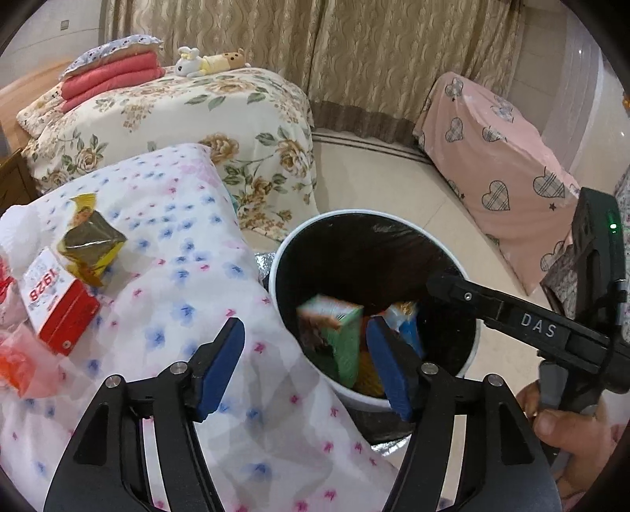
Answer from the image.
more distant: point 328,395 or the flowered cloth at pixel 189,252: The flowered cloth at pixel 189,252.
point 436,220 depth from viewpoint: 113.3 cm.
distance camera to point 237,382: 11.5 cm.
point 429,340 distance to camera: 23.2 cm.
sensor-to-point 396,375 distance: 7.5 cm.
